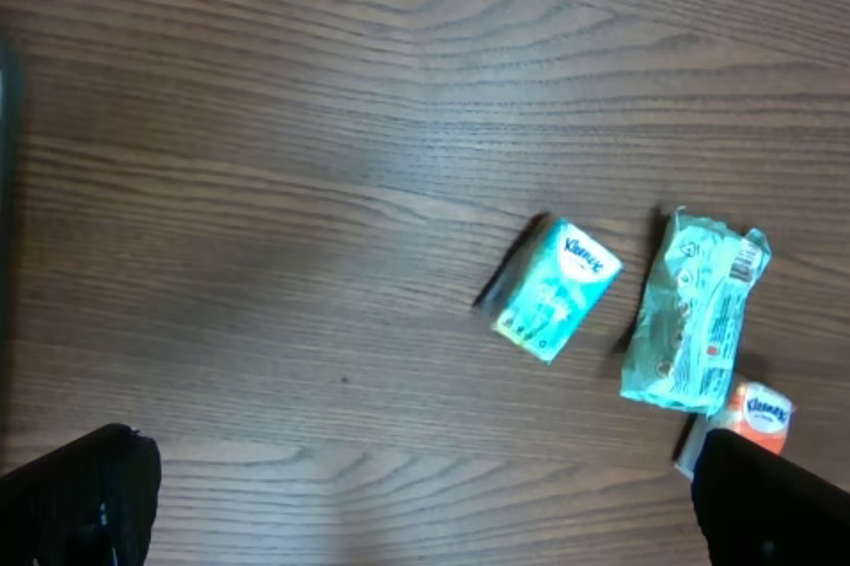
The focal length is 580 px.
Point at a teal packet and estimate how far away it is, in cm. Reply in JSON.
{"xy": [708, 270], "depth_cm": 34.5}
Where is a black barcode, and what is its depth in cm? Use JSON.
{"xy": [747, 256], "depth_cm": 35.0}
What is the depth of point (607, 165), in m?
0.350
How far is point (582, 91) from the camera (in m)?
0.338
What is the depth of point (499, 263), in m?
0.348
